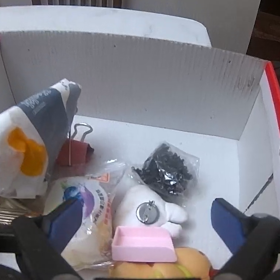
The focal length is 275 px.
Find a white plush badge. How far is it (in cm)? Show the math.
Position in the image: (150, 211)
Opposite edges: (119, 204), (187, 215)
Size in the image = √((187 - 119)² + (215 - 204)²) = 69 px
Physical size ≈ 5.7 cm
Distance = focal length × physical size / size in the image = 275 × 5.7 / 69 = 22.7 cm
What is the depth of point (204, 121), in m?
0.292
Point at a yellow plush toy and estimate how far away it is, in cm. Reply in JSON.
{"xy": [165, 266], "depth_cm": 15.5}
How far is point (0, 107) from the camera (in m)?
0.282
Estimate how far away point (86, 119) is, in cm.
31.3
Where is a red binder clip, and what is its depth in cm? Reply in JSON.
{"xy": [77, 152], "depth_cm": 25.4}
